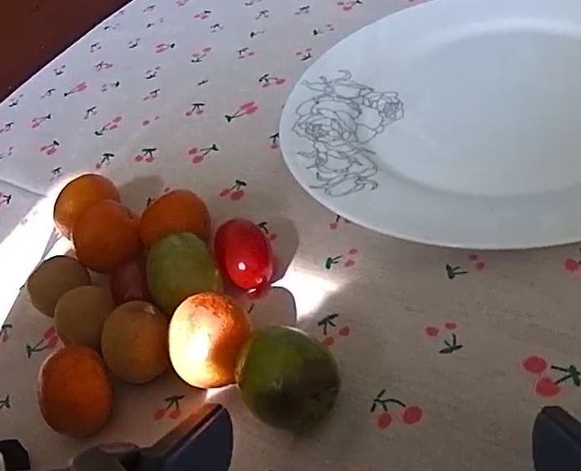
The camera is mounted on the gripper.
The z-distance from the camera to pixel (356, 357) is 8 inches.
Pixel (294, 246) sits 10 inches from the camera.
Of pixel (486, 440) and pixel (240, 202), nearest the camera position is pixel (486, 440).
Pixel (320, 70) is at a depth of 12 inches.
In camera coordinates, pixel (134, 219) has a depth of 10 inches.
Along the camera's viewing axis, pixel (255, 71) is 14 inches out.
